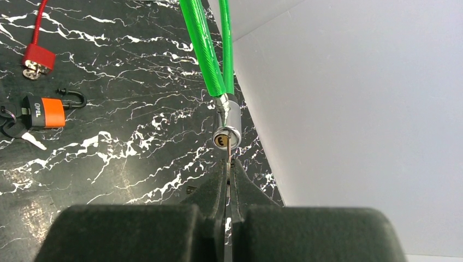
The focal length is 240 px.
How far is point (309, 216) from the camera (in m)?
0.033
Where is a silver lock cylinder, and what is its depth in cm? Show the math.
Location: (227, 117)
Edges: (226, 94), (226, 149)
Size in pixels = 149 - 94 = 55 px
Actual size ≈ 4.0 cm
Depth = focal length · actual size / size in pixels = 240 · 4.0 / 55 = 17.5 cm
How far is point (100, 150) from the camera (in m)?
0.397
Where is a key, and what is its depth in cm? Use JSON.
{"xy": [15, 129], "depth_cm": 31.3}
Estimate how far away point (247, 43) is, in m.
0.782
